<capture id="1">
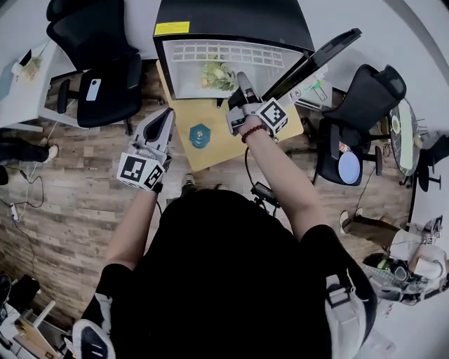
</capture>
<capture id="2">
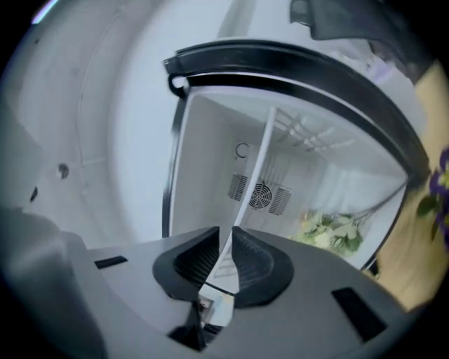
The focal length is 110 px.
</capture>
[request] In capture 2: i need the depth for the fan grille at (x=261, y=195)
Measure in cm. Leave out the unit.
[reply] 33.8
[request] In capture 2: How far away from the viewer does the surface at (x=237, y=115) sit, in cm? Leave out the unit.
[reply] 18.6
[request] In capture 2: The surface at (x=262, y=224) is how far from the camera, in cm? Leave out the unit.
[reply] 35.5
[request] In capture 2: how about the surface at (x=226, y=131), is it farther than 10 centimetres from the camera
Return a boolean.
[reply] True
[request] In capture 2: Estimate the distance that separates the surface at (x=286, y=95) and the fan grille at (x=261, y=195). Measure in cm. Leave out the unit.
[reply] 29.1
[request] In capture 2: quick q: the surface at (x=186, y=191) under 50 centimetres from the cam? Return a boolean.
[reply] True
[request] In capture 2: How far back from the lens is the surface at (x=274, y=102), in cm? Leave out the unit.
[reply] 11.0
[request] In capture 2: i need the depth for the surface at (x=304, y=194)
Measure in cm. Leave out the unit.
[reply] 29.9
